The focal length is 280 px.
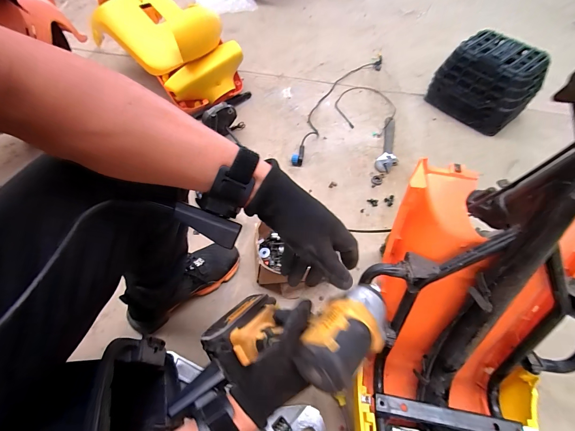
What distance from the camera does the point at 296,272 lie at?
1.173ft

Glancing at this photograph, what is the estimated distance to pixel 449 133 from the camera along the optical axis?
1.024 meters

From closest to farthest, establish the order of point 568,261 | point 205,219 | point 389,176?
1. point 205,219
2. point 568,261
3. point 389,176

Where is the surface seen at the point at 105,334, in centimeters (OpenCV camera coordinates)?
(-39.5, 25.8, 60.8)

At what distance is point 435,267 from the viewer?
1.263ft

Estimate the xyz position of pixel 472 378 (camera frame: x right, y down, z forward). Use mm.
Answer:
(353, 312, 535)

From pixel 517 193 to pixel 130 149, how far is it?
1.428 feet

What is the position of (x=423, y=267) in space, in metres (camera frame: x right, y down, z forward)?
(0.188, 0.072, 0.386)

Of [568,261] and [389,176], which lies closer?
[568,261]

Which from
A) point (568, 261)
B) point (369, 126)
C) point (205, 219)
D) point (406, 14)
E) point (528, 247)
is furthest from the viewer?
point (406, 14)

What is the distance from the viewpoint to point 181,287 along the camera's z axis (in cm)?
58.5

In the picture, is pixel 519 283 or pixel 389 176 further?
pixel 389 176

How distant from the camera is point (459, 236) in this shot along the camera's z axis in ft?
1.258

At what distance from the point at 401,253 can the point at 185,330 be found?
1.588 feet

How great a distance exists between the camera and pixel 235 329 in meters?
0.392

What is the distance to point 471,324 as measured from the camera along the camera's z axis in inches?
16.04

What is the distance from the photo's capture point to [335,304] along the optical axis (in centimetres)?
30.6

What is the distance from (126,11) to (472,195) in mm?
1288

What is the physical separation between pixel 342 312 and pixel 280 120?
3.056 feet

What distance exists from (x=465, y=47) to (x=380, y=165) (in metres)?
0.542

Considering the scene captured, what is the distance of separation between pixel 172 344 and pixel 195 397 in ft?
1.067

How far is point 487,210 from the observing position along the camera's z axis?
0.401 metres
